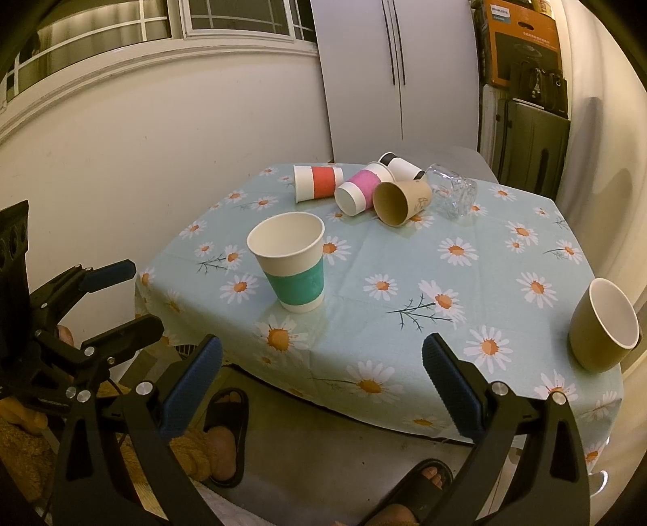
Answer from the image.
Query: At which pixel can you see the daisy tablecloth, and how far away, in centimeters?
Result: column 404, row 259, 31 cm
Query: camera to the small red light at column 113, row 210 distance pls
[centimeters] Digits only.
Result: No small red light in this image
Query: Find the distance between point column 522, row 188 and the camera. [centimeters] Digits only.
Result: 81
